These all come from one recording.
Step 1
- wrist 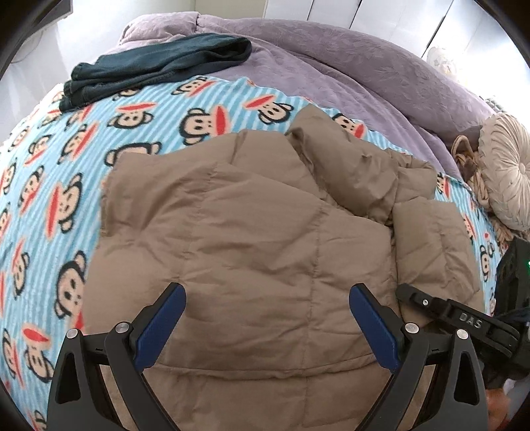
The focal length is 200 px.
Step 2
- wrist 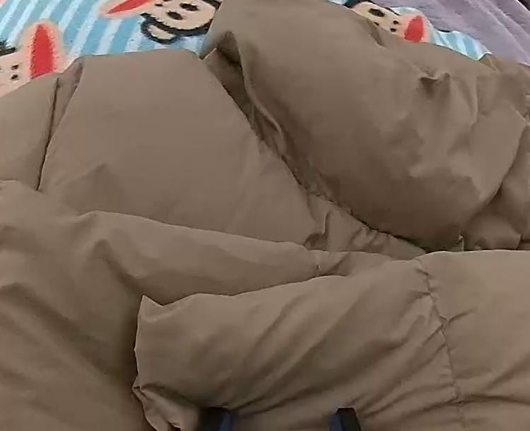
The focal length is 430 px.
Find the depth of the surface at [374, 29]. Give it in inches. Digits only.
6.4
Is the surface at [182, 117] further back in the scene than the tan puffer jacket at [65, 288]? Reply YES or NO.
YES
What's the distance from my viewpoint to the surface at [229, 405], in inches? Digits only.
4.0
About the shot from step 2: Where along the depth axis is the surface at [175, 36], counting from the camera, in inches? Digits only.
9.0
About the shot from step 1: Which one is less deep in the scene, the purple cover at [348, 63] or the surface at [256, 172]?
surface at [256, 172]
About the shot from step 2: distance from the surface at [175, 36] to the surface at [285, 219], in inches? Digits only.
6.0
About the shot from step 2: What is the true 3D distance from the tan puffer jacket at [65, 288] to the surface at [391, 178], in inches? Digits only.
4.3
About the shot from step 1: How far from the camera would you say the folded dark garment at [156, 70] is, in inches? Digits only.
10.9
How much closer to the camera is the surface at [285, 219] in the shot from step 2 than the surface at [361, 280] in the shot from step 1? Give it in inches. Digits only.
1.2
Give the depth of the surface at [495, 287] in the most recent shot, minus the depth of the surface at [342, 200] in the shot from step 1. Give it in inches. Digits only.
-3.3
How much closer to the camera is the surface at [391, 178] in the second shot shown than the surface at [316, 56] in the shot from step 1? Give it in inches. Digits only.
10.9
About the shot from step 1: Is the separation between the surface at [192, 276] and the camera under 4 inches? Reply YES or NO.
NO
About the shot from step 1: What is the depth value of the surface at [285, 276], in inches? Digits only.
5.8
